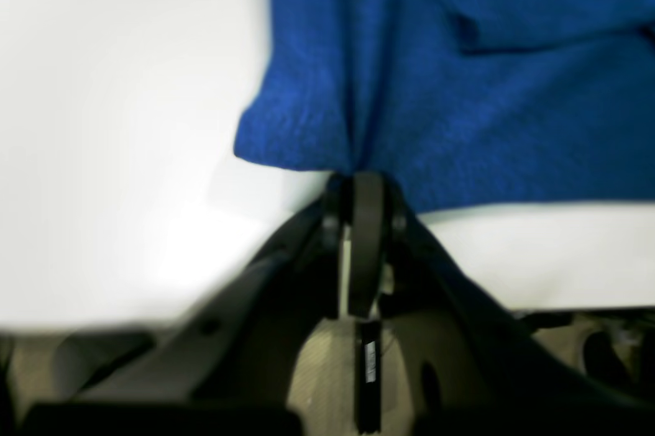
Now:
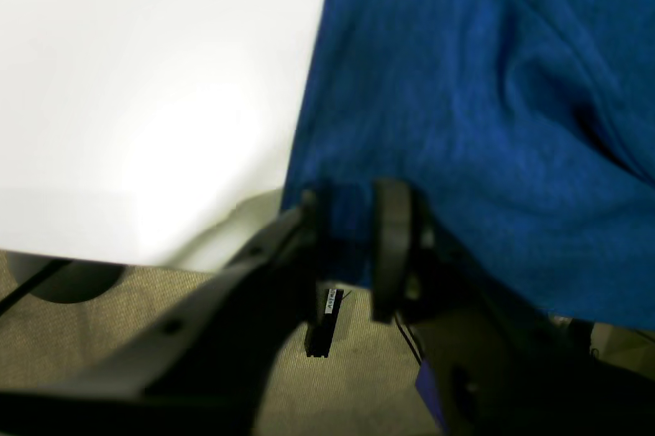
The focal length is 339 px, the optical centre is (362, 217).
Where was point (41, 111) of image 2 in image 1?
[64, 203]
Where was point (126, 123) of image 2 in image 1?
[133, 201]
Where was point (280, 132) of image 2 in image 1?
[264, 185]
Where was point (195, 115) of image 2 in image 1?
[189, 183]
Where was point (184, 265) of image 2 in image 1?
hidden
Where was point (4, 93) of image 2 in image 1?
[35, 193]
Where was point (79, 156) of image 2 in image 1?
[97, 234]
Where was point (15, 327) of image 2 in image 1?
out of view
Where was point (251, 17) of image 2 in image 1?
[226, 98]
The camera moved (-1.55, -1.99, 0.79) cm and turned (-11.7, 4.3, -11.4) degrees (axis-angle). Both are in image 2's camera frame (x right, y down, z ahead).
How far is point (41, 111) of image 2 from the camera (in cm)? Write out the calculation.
In image 1: (64, 203)
Lens distortion: small
With the camera's turn undone = (64, 203) rotated by (11.7, -4.3, 11.4) degrees = (16, 59)
Shift in y = 59 - 111 = -52 px
Pixels from centre = 59 - 217 = -158 px
Depth = (focal length * move down - pixels from centre * move ahead) / shift = (339 * (-1.99) - (-158) * 0.79) / (-52) = (-674.61 - (-124.82)) / (-52) = -549.79 / (-52) = 10.6 cm
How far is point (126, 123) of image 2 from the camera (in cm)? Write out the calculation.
In image 1: (133, 201)
Lens distortion: small
With the camera's turn undone = (133, 201) rotated by (11.7, -4.3, 11.4) degrees = (98, 74)
Shift in y = 74 - 123 = -49 px
Pixels from centre = 74 - 217 = -143 px
Depth = (focal length * move down - pixels from centre * move ahead) / shift = (339 * (-1.99) - (-143) * 0.79) / (-49) = (-674.61 - (-112.97)) / (-49) = -561.64 / (-49) = 11.5 cm
